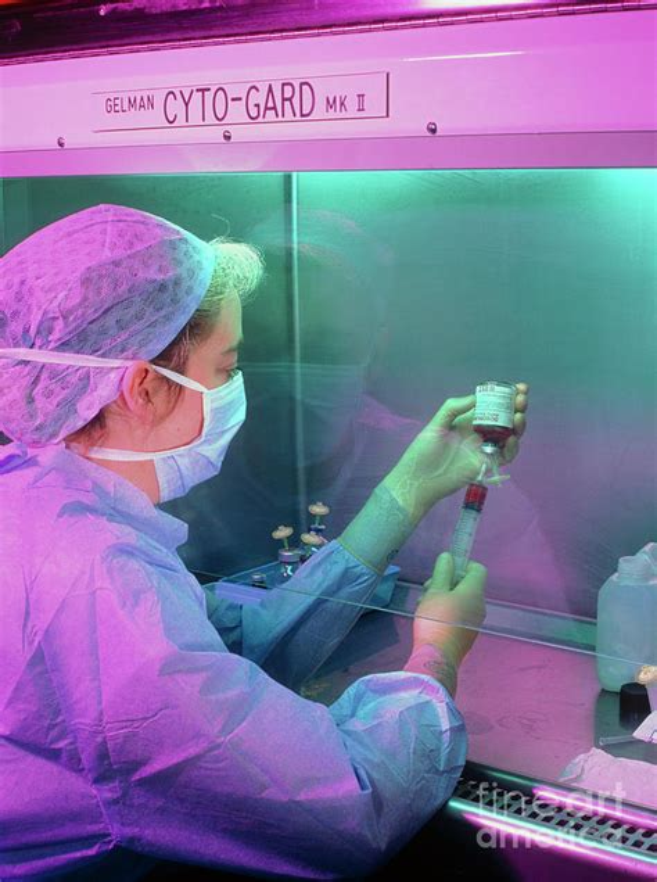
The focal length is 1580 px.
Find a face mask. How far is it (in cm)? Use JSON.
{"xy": [200, 450], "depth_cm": 156.5}
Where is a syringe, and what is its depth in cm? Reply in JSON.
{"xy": [467, 526], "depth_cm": 174.4}
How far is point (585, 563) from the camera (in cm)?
180.2
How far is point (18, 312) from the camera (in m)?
1.458
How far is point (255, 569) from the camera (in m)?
1.859
